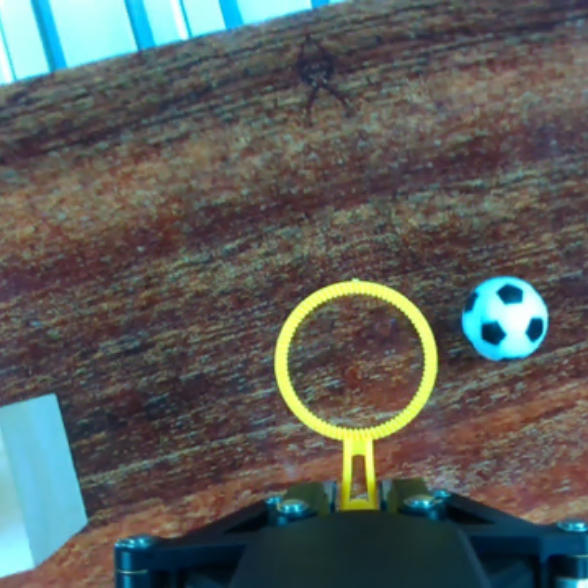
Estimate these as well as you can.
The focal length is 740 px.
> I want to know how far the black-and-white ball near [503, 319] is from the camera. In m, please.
About 0.294 meters
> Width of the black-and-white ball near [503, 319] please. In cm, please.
About 3.4 centimeters
